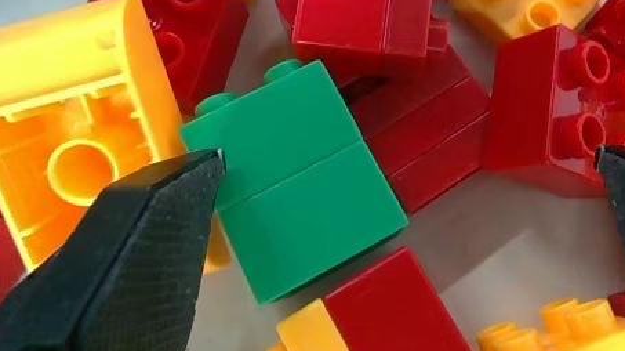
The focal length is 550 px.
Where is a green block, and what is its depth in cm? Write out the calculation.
Pixel: (335, 210)
Edge pixels: (238, 261), (387, 185)
Span in the image = √((387 − 238)² + (261 − 185)²) = 167 px
Actual span ≈ 3.1 cm
Distance = focal length × actual span / span in the image = 550 × 3.1 / 167 = 10.2 cm
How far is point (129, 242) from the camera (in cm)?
6.5
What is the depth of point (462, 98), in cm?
12.4
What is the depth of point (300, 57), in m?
0.116
